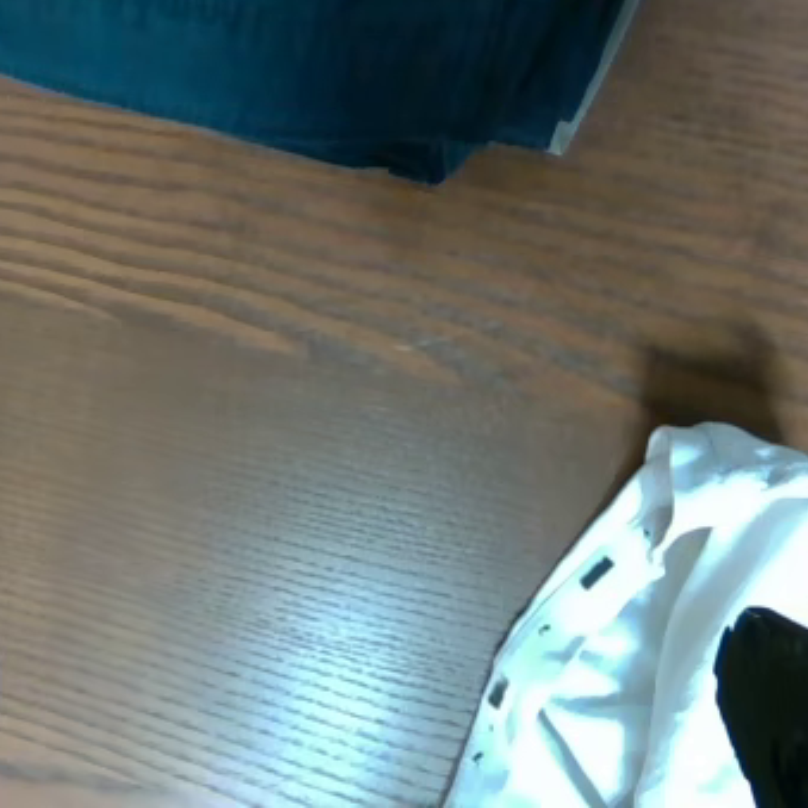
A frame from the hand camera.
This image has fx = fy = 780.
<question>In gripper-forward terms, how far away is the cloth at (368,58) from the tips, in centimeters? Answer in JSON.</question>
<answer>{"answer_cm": 17.6}</answer>
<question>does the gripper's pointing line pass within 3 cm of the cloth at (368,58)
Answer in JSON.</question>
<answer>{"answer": false}</answer>
